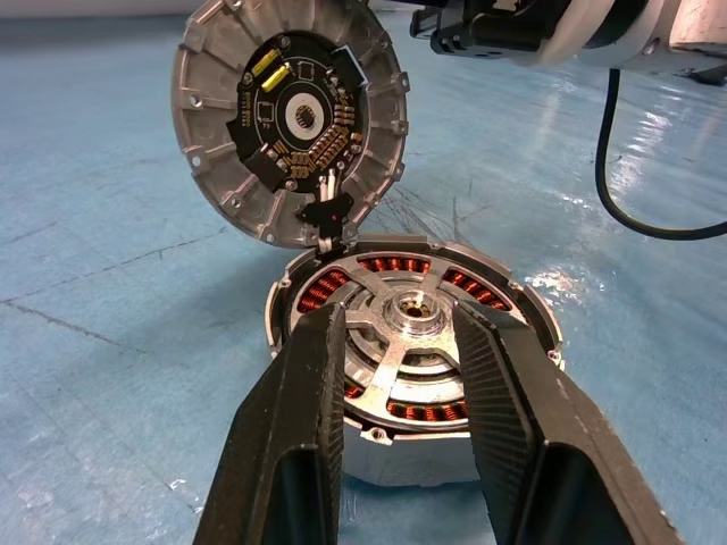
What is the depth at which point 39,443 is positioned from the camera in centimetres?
13.2

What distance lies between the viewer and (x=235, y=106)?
135mm

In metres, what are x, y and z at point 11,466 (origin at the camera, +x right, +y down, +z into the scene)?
(-0.101, 0.054, 0.126)

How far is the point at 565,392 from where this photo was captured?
6.7 centimetres

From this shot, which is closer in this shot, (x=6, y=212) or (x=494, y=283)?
(x=494, y=283)

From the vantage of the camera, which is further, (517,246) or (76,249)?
(517,246)

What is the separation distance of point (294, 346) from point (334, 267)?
0.086 meters

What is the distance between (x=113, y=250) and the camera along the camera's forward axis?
20.3cm

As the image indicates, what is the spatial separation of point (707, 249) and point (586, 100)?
27.2cm

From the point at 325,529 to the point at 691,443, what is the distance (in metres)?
0.152

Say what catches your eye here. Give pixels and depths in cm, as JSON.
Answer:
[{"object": "motor housing", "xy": [414, 374], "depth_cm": 13.1}, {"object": "lid", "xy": [289, 119], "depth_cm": 15.1}, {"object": "spoked rotor", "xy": [400, 342], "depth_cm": 13.6}]

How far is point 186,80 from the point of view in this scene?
123mm

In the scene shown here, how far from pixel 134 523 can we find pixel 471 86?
18.38 inches

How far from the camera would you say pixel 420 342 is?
137 mm

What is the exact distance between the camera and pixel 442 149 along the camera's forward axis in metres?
0.327

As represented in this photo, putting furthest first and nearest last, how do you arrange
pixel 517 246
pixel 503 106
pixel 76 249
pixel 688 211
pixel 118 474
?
1. pixel 503 106
2. pixel 688 211
3. pixel 517 246
4. pixel 76 249
5. pixel 118 474

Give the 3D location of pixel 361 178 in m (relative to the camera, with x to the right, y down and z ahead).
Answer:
(0.000, -0.039, 0.173)

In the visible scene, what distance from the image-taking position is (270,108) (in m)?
0.145
